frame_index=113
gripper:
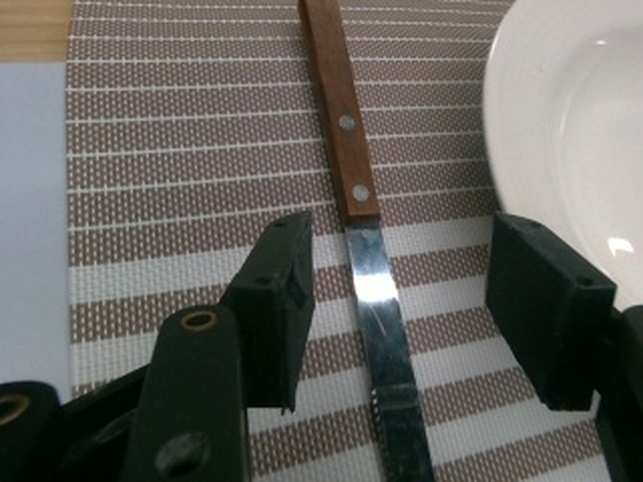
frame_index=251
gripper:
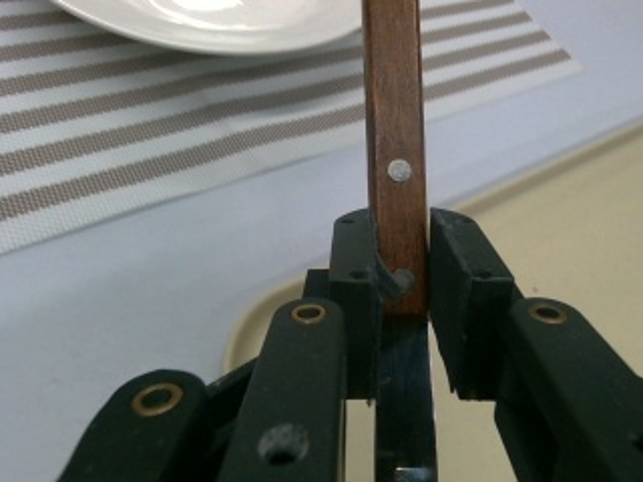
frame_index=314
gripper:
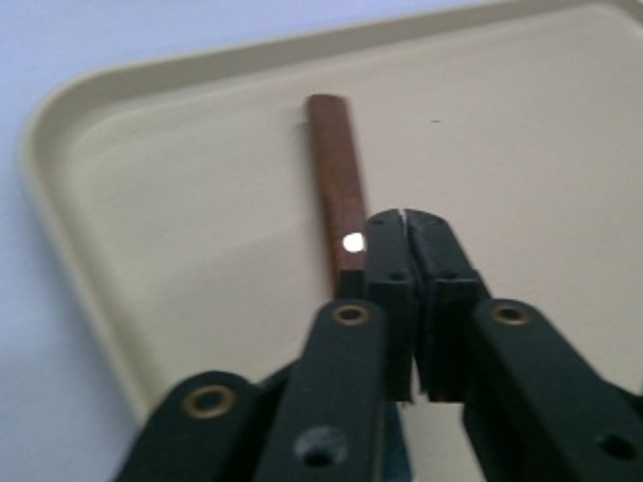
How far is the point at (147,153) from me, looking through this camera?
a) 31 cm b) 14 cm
b) 14 cm
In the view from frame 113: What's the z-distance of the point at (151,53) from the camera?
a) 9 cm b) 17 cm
b) 17 cm
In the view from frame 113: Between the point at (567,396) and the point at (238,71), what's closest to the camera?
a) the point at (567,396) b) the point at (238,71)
a) the point at (567,396)
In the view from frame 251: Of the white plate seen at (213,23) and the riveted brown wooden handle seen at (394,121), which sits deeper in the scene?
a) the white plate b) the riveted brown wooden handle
a) the white plate
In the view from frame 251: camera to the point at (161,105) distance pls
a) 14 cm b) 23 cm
b) 23 cm
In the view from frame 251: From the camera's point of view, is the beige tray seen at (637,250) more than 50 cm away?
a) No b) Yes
a) No
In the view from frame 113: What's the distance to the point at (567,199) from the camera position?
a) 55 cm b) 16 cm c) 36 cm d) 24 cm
b) 16 cm
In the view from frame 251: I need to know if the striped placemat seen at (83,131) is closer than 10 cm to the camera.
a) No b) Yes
a) No
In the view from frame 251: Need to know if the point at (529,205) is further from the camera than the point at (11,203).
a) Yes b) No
a) Yes
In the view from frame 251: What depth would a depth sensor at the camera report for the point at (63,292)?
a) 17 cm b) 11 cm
a) 17 cm
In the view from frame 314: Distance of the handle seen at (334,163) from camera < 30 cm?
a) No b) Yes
b) Yes
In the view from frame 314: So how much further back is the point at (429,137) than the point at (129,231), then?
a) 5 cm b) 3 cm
a) 5 cm
